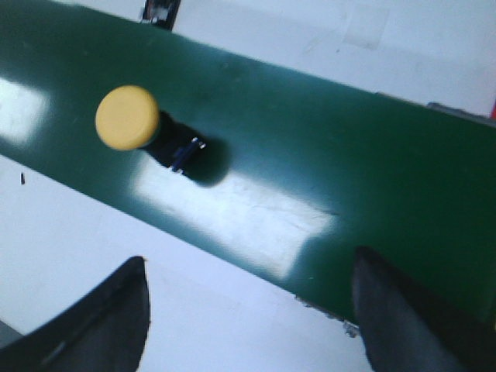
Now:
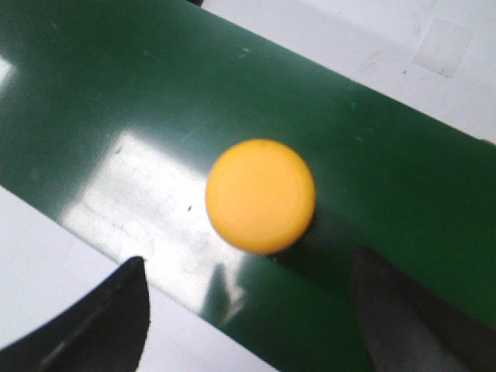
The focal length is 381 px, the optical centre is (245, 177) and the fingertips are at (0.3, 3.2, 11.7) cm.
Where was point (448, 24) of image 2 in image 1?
[368, 7]
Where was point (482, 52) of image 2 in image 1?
[399, 24]
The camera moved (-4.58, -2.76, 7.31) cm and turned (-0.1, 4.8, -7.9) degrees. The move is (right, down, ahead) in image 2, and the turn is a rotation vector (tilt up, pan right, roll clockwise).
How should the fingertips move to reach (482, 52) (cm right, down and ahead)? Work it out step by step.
Match in image 1: (399, 24)
Lens distortion: small
With the camera's turn undone = (399, 24) rotated by (0.1, -4.8, 7.9) degrees = (382, 48)
Parallax in x = 382 - 482 = -100 px
Pixels from centre = 382 - 245 = 137 px
Depth = (focal length * move right - pixels from centre * move ahead) / parallax = (381 * (-4.58) - 137 * 7.31) / (-100) = (-1744.98 - 1001.47) / (-100) = -2746.45 / (-100) = 27.5 cm
Right of the camera ~ 17.0 cm
Down from the camera ~ -8.9 cm
From the fingertips = (right, down, depth) - fingertips = (17.0, -8.9, 27.5) - (0.3, 3.2, 11.7) = (16.7, -12.1, 15.8) cm
Between the fingers? no
